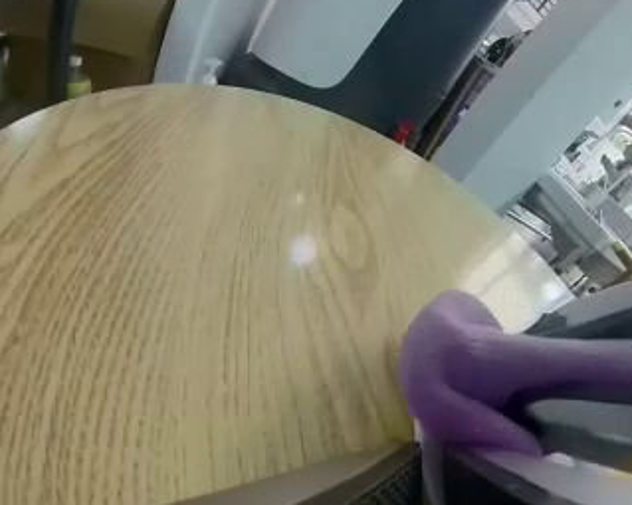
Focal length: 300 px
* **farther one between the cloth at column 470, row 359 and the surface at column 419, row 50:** the surface at column 419, row 50
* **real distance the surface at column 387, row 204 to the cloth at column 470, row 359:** 169 millimeters
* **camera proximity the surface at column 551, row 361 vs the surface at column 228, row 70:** the surface at column 551, row 361
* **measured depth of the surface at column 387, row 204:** 240 millimeters
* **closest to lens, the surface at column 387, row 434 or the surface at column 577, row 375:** the surface at column 577, row 375
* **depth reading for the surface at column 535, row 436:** 74 millimeters
